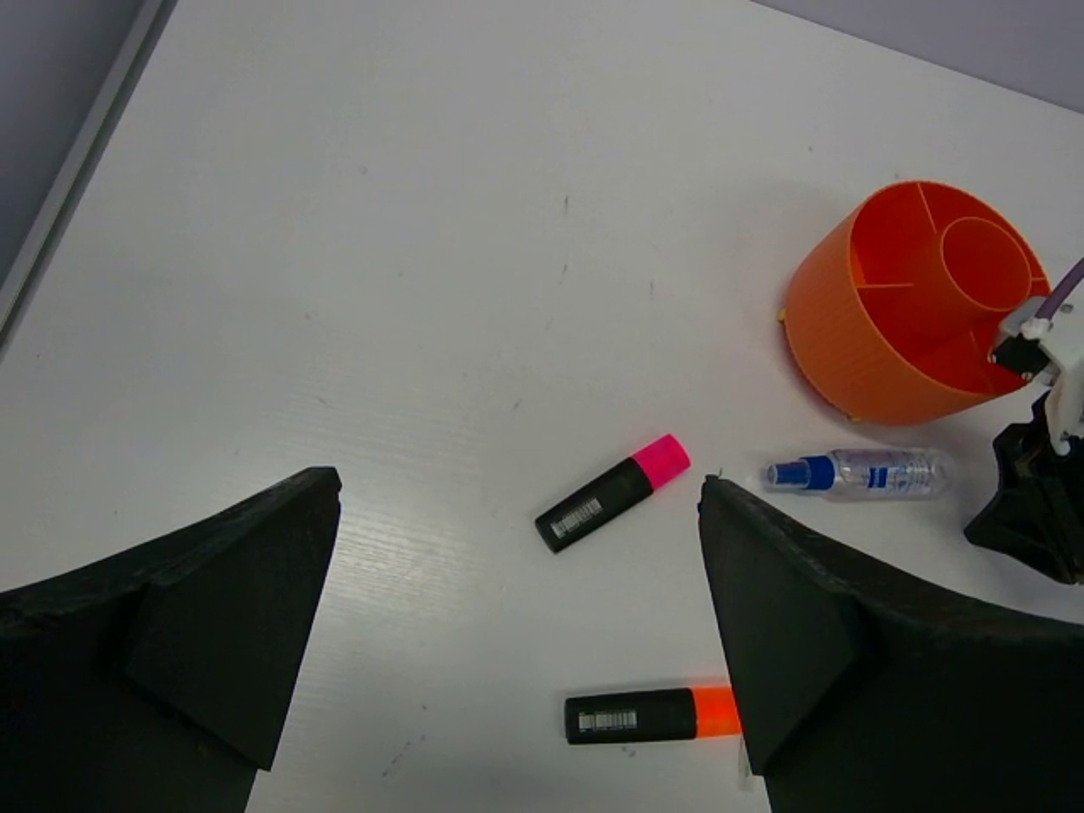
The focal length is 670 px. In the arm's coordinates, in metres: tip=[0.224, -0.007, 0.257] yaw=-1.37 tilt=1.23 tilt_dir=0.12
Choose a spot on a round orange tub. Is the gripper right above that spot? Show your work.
Round orange tub: pixel (847, 348)
Spot straight below the gripper: (435, 584)
Offset right in the image: about 0.237 m
Offset up in the image: about 0.143 m
Image right, in the arm's axes = (cos(yaw), sin(yaw)) = (cos(-1.37), sin(-1.37)) = (0.199, -0.980)
Image up, in the arm's axes = (-sin(yaw), cos(yaw)) = (0.980, 0.199)
Move = offset right * image right + offset up * image up = 0.237 * (0.199, -0.980) + 0.143 * (0.980, 0.199) = (0.187, -0.204) m
Goal = tip + move = (0.224, -0.007) + (0.187, -0.204) = (0.411, -0.211) m
Length of the move = sqrt(0.187^2 + (-0.204)^2) = 0.277 m
Lined up (within 0.02 m)? 0.277 >= 0.02, so no
